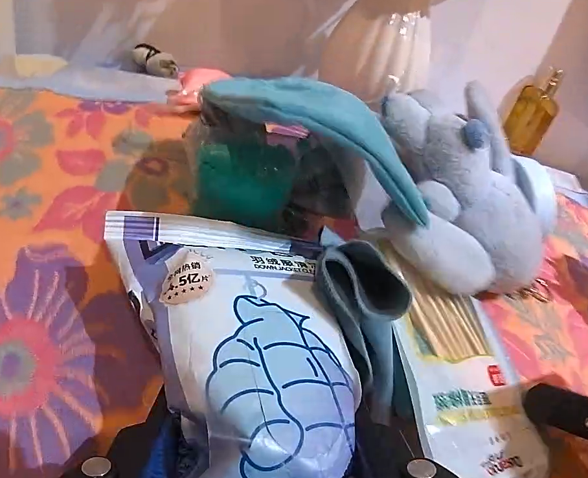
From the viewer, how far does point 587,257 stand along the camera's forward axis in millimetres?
316

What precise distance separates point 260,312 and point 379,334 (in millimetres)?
39

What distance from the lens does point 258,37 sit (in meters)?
0.372

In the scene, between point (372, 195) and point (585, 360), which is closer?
point (372, 195)

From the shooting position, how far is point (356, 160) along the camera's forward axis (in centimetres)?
18.1

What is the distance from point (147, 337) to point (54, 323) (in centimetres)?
3.9

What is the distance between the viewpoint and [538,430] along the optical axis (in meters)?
0.156

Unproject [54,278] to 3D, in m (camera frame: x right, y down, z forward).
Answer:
(-0.100, 0.014, 0.145)

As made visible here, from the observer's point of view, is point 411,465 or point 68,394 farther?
point 68,394

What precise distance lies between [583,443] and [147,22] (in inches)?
18.96

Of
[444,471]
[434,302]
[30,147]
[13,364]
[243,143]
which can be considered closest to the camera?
[444,471]

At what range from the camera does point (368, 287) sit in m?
0.126

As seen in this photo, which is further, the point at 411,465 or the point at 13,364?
the point at 13,364

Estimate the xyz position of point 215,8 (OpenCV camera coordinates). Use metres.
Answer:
(-0.070, -0.231, 0.342)

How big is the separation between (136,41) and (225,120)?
0.279 metres

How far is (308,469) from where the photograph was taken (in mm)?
76

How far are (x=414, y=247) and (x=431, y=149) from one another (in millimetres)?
60

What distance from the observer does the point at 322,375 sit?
3.75 inches

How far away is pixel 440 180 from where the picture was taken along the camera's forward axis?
196 mm

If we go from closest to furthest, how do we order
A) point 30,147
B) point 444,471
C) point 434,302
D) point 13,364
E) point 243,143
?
point 444,471 < point 13,364 < point 243,143 < point 434,302 < point 30,147

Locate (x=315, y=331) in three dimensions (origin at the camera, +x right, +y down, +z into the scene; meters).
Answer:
(0.006, 0.025, 0.107)

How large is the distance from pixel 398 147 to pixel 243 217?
0.305ft

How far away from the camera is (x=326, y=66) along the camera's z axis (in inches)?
12.37
